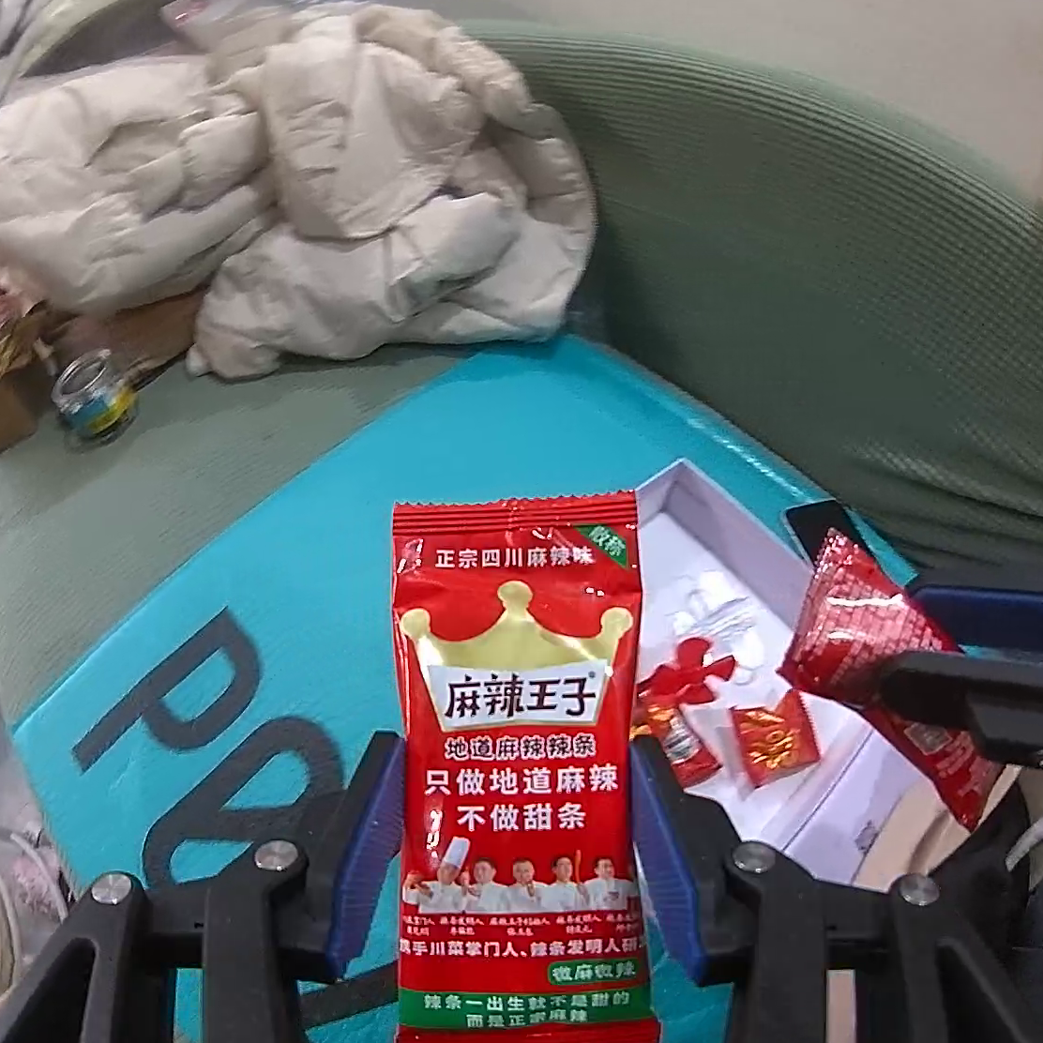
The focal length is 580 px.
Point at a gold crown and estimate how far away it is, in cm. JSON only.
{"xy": [516, 636], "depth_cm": 12.3}
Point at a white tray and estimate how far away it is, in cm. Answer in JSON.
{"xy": [733, 551], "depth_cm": 40.4}
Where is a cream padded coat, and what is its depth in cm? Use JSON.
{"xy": [274, 204], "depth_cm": 45.6}
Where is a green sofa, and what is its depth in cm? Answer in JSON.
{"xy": [865, 316], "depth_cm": 34.9}
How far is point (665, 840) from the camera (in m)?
0.085
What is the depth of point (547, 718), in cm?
11.7
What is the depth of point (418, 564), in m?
0.130
